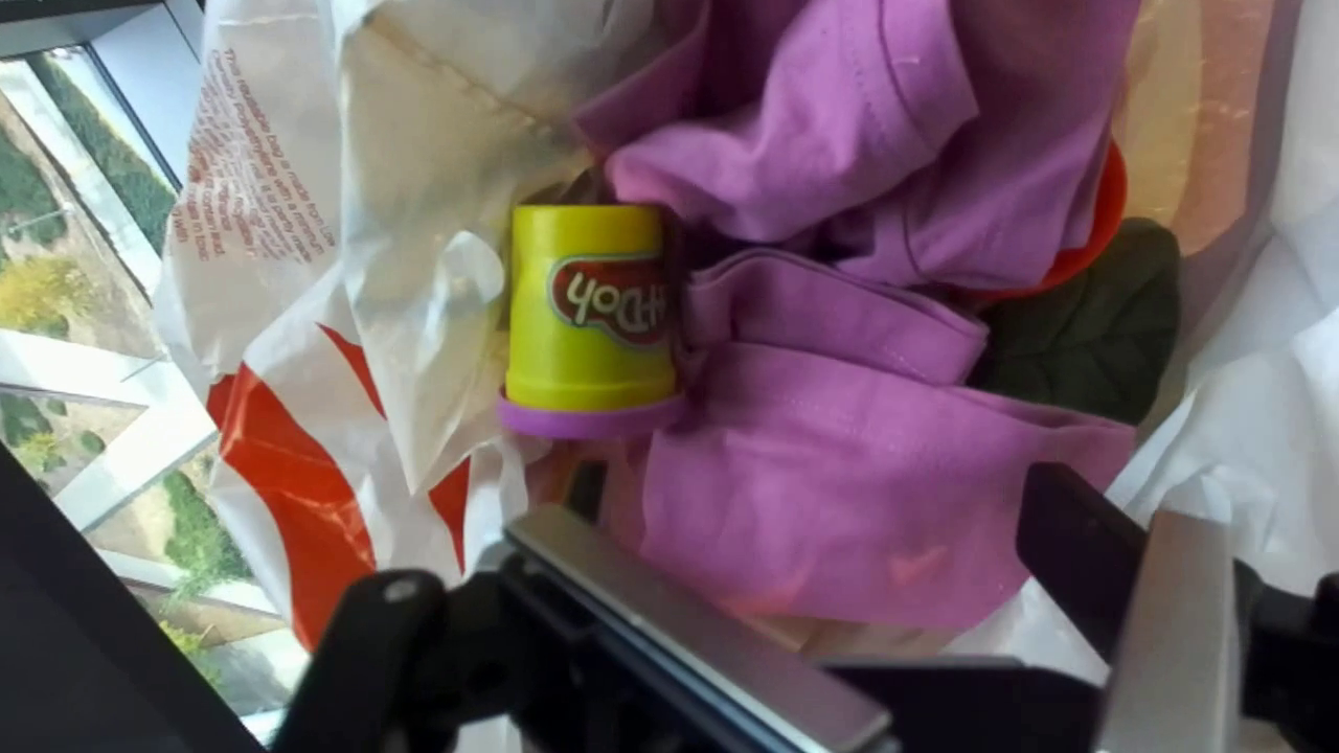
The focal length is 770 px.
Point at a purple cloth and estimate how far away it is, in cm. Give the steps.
Location: (839, 466)
Edge pixels: (832, 618), (930, 301)
Apparent size = √((930 - 832)² + (618 - 301)²) = 332 px
Real size ≈ 8.3 cm
Depth = focal length × real size / apparent size = 770 × 8.3 / 332 = 19.3 cm
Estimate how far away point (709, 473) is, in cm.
19.3
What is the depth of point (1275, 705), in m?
0.080
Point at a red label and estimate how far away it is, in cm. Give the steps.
Location: (607, 289)
Edge pixels: (551, 301), (665, 301)
Apparent size = 665 - 551 = 114 px
Real size ≈ 2.7 cm
Depth = focal length × real size / apparent size = 770 × 2.7 / 114 = 18.2 cm
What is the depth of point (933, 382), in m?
0.185
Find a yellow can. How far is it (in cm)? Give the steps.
Location: (592, 367)
Edge pixels: (590, 206), (590, 412)
Apparent size = 412 - 206 = 206 px
Real size ≈ 4.7 cm
Depth = focal length × real size / apparent size = 770 × 4.7 / 206 = 17.6 cm
